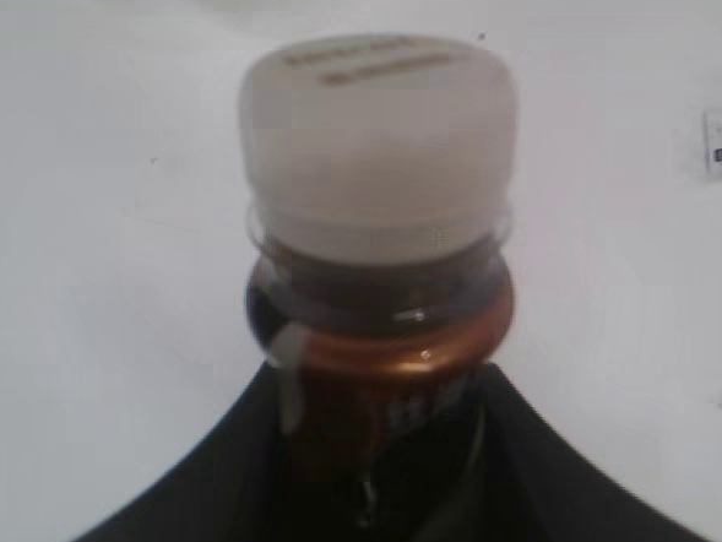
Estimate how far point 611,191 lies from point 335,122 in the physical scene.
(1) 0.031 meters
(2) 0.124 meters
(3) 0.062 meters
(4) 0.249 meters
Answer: (2)
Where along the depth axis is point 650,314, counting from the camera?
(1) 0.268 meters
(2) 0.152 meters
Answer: (1)
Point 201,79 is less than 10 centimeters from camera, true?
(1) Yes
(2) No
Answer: (2)
